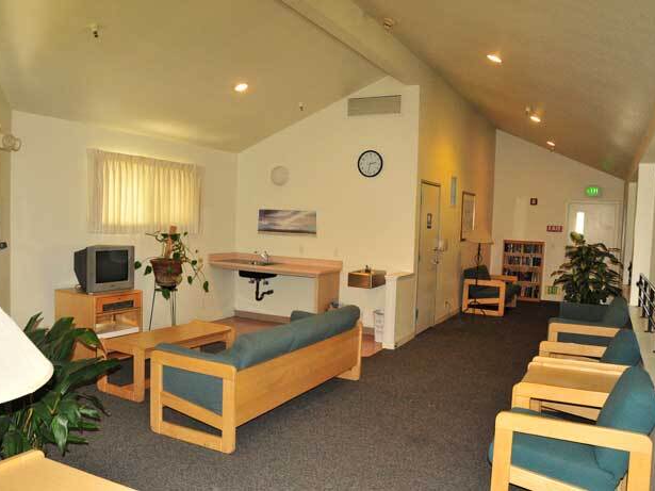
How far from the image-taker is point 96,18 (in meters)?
3.98

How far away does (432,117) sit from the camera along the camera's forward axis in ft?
23.2

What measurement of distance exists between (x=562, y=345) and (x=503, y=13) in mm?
2565

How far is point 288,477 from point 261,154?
527 centimetres

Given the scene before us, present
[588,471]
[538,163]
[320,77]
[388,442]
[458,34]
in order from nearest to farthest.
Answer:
[588,471], [388,442], [458,34], [320,77], [538,163]

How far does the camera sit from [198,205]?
7022mm

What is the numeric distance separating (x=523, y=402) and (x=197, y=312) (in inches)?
192

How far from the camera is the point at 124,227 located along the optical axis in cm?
597

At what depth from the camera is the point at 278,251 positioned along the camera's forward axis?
24.8 feet

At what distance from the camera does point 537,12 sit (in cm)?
349

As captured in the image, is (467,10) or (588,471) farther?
(467,10)

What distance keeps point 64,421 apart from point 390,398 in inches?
108

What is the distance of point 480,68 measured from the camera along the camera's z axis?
595cm

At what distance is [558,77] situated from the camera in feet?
15.6

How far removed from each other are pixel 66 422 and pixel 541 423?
7.31 ft

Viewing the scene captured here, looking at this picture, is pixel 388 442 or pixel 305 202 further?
pixel 305 202

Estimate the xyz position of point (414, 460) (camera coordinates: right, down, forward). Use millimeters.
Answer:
(552, 1360, 3374)

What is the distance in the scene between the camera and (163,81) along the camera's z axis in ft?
17.1

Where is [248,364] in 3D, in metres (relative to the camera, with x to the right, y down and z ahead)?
(-0.51, 0.77, 3.44)

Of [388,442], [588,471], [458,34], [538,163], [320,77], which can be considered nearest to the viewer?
[588,471]

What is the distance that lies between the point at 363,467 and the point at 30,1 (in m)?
3.78

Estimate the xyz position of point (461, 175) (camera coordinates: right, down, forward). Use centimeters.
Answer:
(212, -111, 843)

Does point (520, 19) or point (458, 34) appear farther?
point (458, 34)
